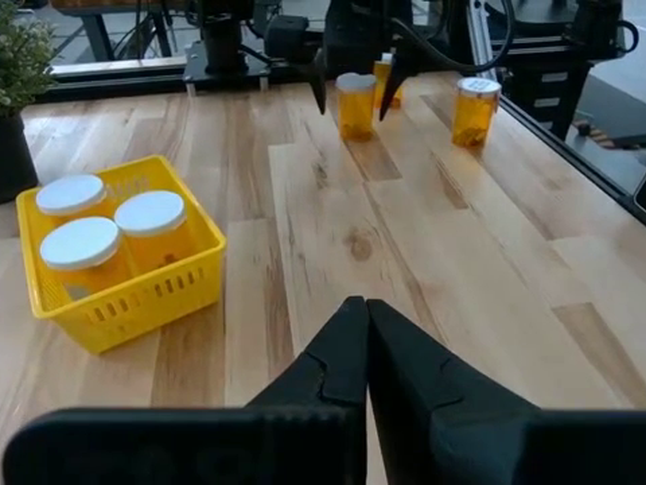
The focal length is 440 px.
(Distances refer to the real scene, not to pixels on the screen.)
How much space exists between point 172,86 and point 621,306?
0.623m

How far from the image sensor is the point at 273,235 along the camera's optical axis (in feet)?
1.243

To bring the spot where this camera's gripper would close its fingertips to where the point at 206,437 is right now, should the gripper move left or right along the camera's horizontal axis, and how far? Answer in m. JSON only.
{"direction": "left", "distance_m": 0.021}

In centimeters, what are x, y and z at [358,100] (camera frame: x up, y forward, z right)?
(15.7, 48.2, 3.9)

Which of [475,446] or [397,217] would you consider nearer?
[475,446]

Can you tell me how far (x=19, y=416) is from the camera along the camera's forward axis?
0.252 meters

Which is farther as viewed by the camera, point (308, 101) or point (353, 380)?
point (308, 101)

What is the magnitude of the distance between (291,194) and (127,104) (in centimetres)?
35.2

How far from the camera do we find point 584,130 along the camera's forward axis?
2478 mm

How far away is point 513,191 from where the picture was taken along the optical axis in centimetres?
41.8

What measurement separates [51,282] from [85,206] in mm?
58

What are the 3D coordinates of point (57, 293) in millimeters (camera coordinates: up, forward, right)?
(-32, 275, -167)

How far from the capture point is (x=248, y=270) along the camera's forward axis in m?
0.344

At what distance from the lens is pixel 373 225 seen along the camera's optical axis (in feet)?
1.262

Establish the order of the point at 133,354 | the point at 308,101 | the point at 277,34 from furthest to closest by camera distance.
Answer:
the point at 308,101 > the point at 277,34 > the point at 133,354

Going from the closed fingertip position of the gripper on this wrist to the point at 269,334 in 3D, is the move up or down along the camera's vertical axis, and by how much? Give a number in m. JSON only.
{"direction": "down", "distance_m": 0.042}

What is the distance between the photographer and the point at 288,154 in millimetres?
491

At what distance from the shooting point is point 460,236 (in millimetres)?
368

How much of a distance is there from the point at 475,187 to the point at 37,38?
1.366 feet

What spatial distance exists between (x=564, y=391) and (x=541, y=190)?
227 mm

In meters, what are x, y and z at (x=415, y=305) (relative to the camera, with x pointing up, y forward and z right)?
(-0.045, 0.309, 0.066)

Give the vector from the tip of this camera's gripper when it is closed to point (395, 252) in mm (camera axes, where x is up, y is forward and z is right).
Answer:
(12, 246, 47)

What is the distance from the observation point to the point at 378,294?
0.319 metres

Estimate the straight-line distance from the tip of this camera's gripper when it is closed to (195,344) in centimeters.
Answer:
21.0

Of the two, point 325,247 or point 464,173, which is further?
point 464,173

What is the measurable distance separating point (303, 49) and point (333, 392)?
448 millimetres

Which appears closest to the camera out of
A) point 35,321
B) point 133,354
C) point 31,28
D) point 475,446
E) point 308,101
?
point 475,446
